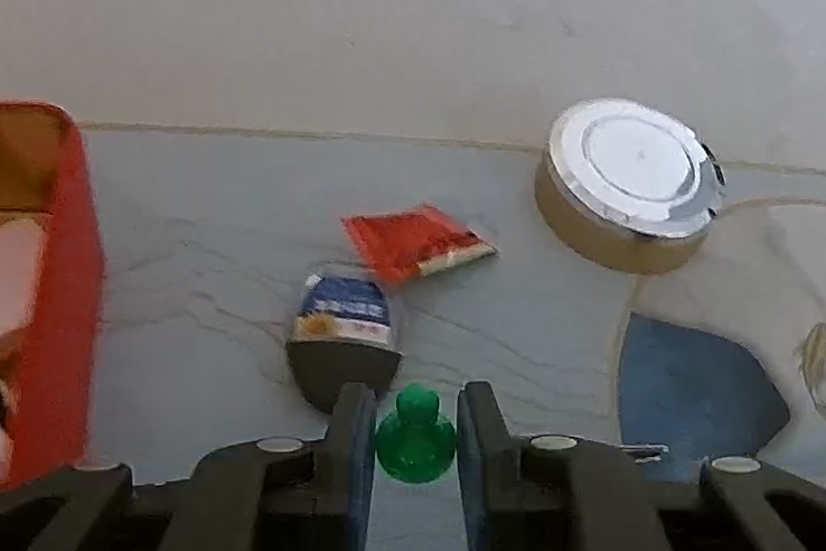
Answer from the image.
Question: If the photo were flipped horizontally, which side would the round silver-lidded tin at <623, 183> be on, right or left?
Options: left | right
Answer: left

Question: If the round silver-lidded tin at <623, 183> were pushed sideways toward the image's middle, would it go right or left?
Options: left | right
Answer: left

